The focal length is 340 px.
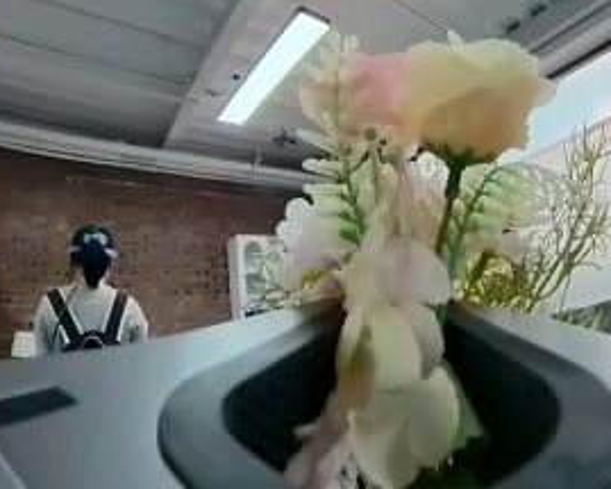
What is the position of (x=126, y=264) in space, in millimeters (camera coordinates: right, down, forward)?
(-1572, 233, 3110)

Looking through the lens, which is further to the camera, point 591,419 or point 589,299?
point 589,299

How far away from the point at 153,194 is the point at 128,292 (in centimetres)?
90.8

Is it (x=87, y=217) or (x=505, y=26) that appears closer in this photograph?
(x=505, y=26)

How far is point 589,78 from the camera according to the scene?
6.001 feet

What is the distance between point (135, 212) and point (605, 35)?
4243 mm

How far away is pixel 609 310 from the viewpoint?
6.406 ft

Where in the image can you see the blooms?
[439, 98]

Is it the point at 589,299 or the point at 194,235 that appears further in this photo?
the point at 194,235

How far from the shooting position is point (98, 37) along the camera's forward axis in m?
1.974

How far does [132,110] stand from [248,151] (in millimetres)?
1315

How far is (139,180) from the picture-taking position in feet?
10.712

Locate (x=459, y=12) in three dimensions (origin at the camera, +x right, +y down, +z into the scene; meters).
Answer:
(1.009, -1.561, 1.808)

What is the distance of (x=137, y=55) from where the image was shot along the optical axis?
7.169ft

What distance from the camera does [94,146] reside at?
2.683 meters

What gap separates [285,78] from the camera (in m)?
2.538

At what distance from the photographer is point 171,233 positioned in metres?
3.360

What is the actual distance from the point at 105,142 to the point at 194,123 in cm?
80.7
